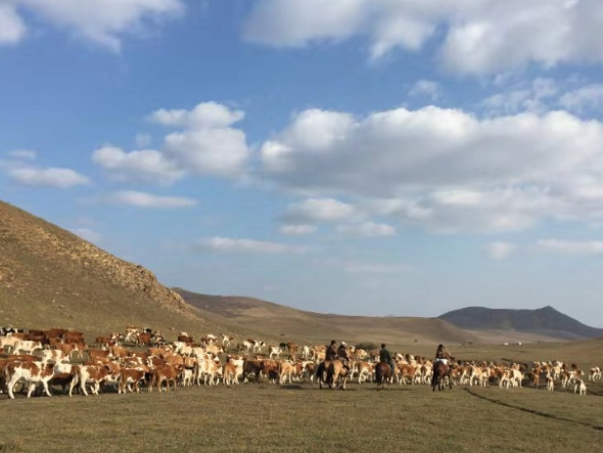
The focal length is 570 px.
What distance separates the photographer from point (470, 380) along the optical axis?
104 feet

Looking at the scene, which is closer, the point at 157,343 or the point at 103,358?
the point at 103,358

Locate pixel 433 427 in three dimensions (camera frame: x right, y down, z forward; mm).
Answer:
(3437, 5231, 14860)

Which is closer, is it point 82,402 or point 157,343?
point 82,402

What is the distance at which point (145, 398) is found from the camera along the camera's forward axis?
19543mm

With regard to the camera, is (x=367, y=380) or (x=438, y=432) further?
(x=367, y=380)

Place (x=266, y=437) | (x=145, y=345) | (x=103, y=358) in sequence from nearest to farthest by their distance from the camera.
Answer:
(x=266, y=437), (x=103, y=358), (x=145, y=345)

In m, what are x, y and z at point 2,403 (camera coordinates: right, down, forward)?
(-9.15, 5.42, 17.60)

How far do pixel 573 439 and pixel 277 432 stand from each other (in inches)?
289

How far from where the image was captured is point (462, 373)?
32.3 meters

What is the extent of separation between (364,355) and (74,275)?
3400 cm

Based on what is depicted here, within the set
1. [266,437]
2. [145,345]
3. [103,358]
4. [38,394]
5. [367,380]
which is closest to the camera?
[266,437]

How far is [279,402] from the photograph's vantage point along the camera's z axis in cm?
1947

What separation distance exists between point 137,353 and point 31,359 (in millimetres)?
8992

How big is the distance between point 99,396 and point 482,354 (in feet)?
176

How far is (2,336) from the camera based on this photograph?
1257 inches

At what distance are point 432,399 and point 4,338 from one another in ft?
76.7

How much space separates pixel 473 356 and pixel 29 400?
2042 inches

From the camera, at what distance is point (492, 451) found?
12358 millimetres

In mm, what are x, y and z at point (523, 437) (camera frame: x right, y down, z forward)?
(5483, 5195, 14097)

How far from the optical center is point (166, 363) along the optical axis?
25281 millimetres

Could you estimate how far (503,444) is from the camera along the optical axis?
13.1m

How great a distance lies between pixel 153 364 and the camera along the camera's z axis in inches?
1011
